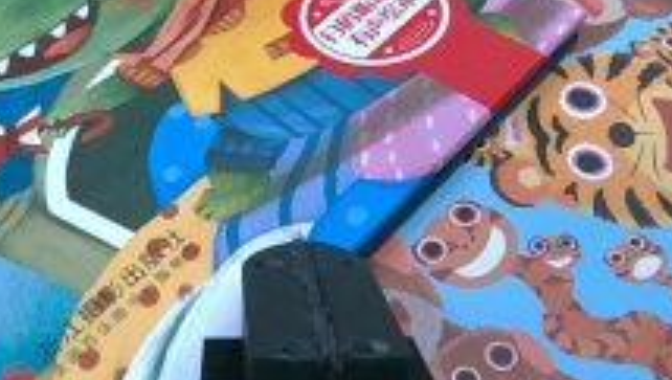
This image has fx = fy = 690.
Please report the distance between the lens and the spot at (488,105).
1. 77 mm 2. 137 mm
2

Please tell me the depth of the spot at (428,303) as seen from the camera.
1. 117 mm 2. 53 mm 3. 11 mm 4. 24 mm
1

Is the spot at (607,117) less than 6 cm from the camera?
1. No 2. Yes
1

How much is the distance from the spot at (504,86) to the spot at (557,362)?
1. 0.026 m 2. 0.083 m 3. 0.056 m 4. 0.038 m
3

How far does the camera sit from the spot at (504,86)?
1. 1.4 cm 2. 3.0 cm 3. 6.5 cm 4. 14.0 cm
4

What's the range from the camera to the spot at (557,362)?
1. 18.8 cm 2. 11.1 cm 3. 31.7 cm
2

